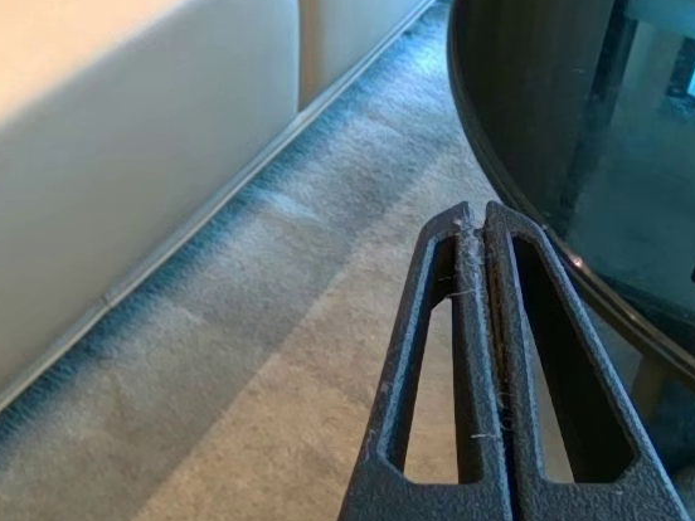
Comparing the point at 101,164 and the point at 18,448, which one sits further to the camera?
the point at 18,448

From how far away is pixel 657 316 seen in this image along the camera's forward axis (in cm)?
48.8

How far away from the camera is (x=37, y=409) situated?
97.2 cm

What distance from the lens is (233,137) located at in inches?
39.58

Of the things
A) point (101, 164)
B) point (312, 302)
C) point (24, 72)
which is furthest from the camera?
point (312, 302)

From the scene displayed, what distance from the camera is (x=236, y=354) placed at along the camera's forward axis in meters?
1.02

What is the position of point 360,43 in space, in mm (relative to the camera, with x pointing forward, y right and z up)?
(1185, 20, 309)

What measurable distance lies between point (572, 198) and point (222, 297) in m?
0.62

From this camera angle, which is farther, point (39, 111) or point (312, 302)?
point (312, 302)

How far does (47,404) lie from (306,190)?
461 mm

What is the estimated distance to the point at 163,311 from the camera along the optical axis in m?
1.07

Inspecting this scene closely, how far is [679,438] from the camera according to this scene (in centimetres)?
87.6

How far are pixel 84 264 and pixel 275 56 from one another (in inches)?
13.93

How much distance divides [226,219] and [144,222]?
28.2 cm

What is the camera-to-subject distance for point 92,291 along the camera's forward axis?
871mm

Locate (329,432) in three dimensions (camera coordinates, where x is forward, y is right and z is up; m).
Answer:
(0.943, -0.020, -0.197)

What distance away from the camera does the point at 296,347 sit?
3.371ft

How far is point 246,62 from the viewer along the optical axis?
955 millimetres

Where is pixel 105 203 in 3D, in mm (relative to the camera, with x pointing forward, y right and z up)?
(820, -234, 55)

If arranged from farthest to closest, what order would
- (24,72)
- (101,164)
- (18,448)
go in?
(18,448), (101,164), (24,72)

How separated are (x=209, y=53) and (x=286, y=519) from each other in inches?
19.54

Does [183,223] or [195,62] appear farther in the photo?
[183,223]

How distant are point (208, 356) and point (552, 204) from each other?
0.58 meters
